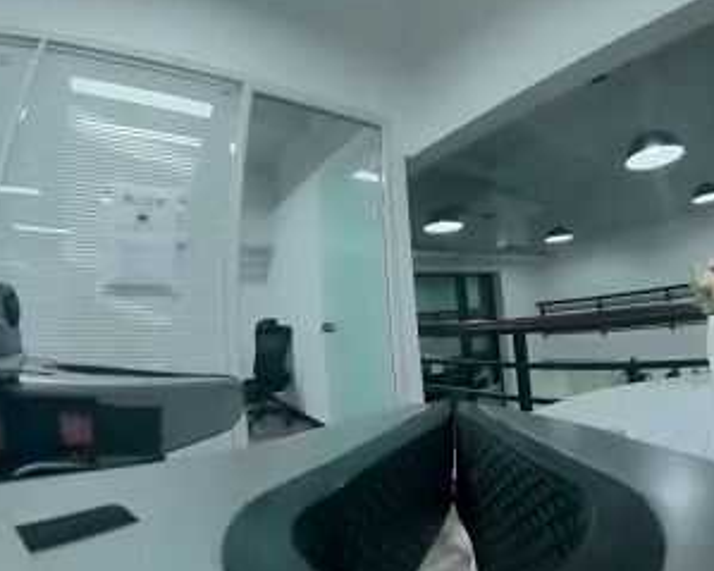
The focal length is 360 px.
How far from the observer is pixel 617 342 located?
4.614 m

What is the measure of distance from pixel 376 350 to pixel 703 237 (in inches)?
191.43

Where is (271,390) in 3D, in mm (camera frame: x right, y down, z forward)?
(-939, 1124, 3987)

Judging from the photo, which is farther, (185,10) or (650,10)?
(185,10)

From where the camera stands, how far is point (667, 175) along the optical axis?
12.217ft

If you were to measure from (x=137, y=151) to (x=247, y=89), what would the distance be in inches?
25.64

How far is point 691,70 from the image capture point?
2.007 meters

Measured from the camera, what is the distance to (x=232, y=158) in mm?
1799

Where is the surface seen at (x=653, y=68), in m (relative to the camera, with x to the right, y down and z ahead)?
(2.572, -1.944, 2.141)

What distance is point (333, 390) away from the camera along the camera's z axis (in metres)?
2.867

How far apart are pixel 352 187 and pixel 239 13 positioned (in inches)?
53.28

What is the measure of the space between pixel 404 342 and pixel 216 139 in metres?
1.509

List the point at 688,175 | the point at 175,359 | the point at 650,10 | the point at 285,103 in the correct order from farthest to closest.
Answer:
1. the point at 688,175
2. the point at 285,103
3. the point at 175,359
4. the point at 650,10

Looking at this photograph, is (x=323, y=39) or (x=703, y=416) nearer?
(x=703, y=416)

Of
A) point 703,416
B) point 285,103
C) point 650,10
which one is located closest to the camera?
point 703,416

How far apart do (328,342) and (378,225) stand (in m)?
1.117

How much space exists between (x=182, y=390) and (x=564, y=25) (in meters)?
1.948

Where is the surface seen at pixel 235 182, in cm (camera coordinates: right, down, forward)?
(-62.5, -49.6, 180.0)

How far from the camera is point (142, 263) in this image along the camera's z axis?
1.588 metres

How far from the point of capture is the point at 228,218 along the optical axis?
1775 mm

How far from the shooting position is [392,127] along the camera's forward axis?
2.270 metres

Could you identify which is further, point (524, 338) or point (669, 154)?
point (669, 154)

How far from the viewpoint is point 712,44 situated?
1.645 meters
